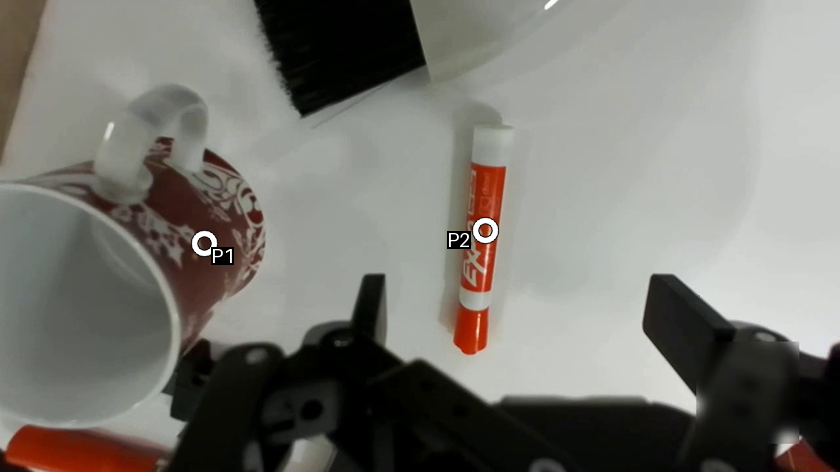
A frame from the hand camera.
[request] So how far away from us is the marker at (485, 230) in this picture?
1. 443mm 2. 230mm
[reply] 2.
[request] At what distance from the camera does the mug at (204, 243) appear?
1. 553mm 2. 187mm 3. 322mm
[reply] 2.
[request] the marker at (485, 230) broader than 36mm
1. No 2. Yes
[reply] 1.
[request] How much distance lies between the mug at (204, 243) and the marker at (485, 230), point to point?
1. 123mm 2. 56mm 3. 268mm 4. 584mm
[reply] 1.
